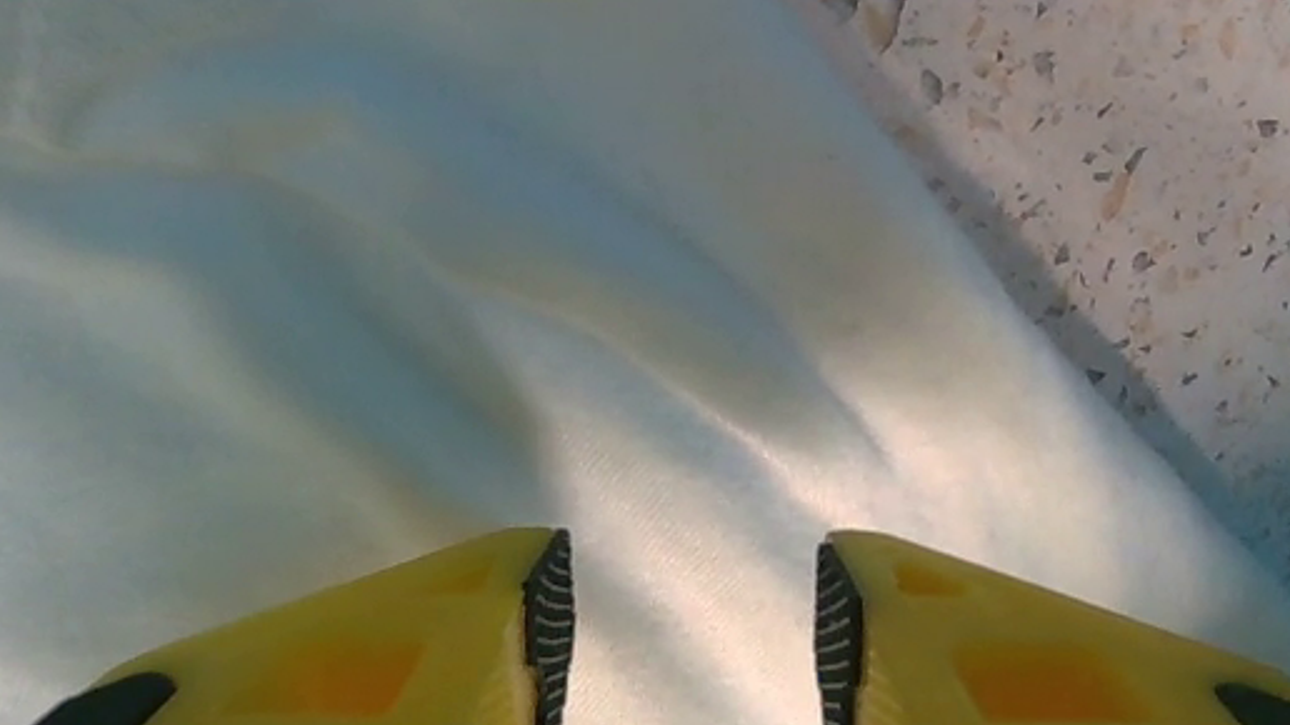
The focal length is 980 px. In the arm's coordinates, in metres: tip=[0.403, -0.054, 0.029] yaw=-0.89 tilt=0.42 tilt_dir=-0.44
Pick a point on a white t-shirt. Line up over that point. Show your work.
White t-shirt: pixel (368, 196)
Going straight down, the gripper lands at: (640, 496)
Offset right in the picture ≈ -0.024 m
Offset up in the picture ≈ 0.037 m
Picture right, in the arm's axes = (cos(yaw), sin(yaw)) = (cos(-0.89), sin(-0.89)) = (0.629, -0.777)
Picture up, in the arm's axes = (-sin(yaw), cos(yaw)) = (0.777, 0.629)
Move = offset right × picture right + offset up × picture up = -0.024 × (0.629, -0.777) + 0.037 × (0.777, 0.629) = (0.014, 0.042) m
New position = tip + move = (0.403, -0.054) + (0.014, 0.042) = (0.417, -0.012) m
Distance to move = √(0.014² + 0.042²) = 0.044 m
Lined up to begin with (within 0.02 m)? 0.044 ≥ 0.02, so no
